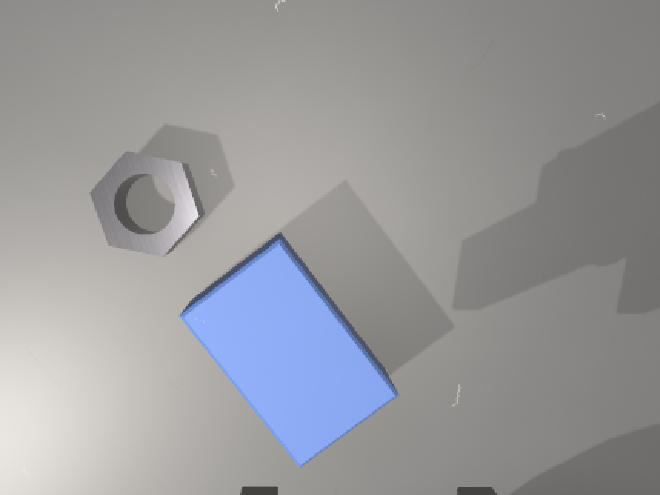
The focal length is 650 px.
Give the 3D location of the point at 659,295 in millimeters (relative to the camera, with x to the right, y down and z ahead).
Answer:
(121, 18, 248)

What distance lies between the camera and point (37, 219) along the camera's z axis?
229mm

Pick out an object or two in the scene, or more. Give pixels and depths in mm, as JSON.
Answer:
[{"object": "nut", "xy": [117, 211], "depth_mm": 217}, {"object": "block", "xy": [290, 351], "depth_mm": 206}]

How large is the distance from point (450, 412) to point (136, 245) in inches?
5.11

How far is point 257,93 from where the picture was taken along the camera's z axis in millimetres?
230

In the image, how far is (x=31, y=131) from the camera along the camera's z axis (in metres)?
0.23

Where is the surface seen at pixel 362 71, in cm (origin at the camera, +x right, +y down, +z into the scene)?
(1.1, -6.2, 23.2)

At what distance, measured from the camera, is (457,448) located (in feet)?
0.81

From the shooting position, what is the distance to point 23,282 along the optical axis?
230 mm

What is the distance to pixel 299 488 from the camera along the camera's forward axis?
0.24 meters

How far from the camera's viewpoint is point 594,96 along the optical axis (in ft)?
0.78

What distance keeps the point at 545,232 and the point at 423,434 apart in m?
0.09

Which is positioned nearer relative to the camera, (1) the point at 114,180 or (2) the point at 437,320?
(1) the point at 114,180

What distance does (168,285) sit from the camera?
23.4cm

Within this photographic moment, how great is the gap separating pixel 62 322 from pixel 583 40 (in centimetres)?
21.2

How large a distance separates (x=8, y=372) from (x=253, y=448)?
0.310 ft
